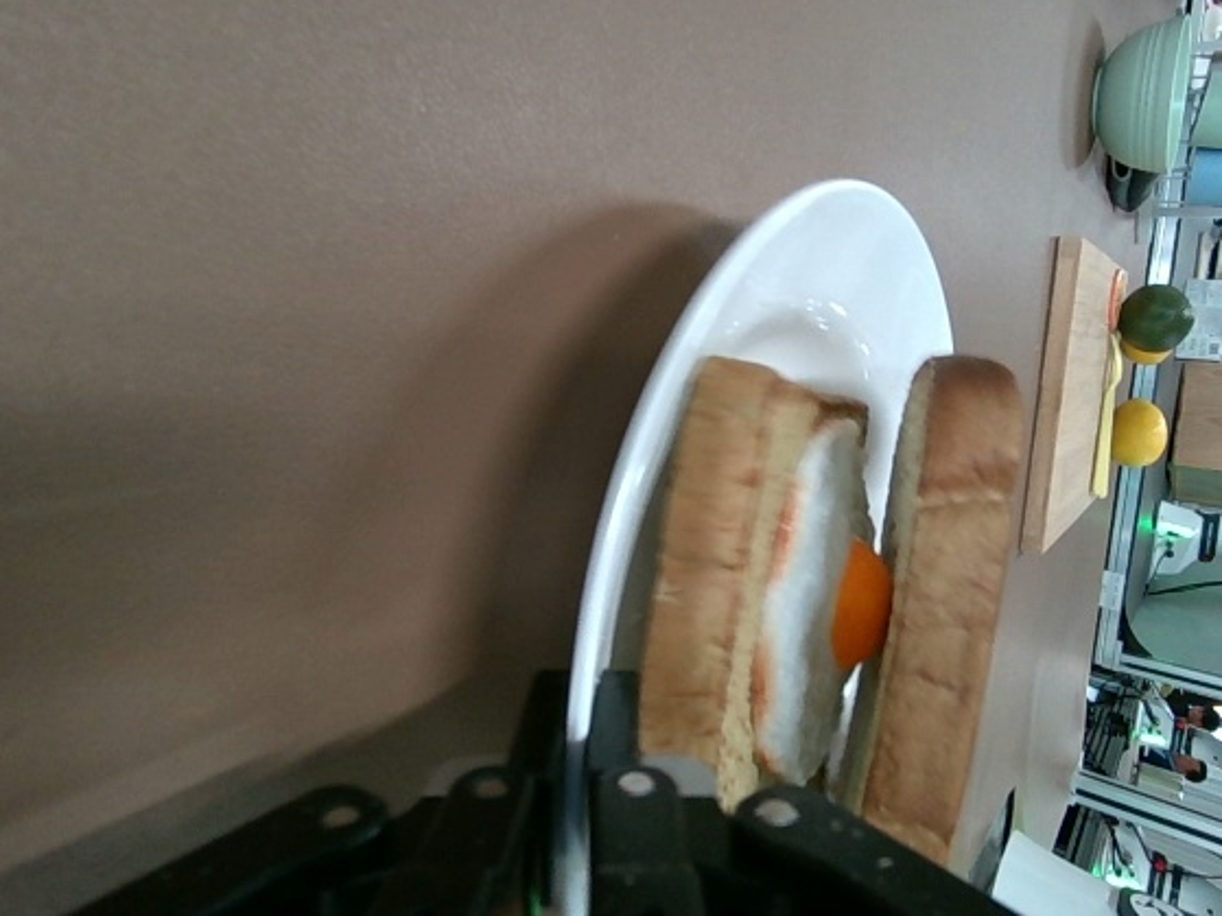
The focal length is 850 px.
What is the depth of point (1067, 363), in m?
0.62
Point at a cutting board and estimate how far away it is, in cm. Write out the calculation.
Pixel: (1083, 272)
Opposite edges: (1055, 541), (1090, 243)
Size in the image = sqrt((1090 - 1055)^2 + (541 - 243)^2) = 300 px
Actual size ≈ 23.3 cm
Distance from the camera = focal length * actual size / size in the image = 850 * 23.3 / 300 = 66.0 cm
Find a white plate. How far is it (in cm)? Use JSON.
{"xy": [827, 294], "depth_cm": 22.0}
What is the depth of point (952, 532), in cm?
17.1
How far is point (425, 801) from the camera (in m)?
0.12
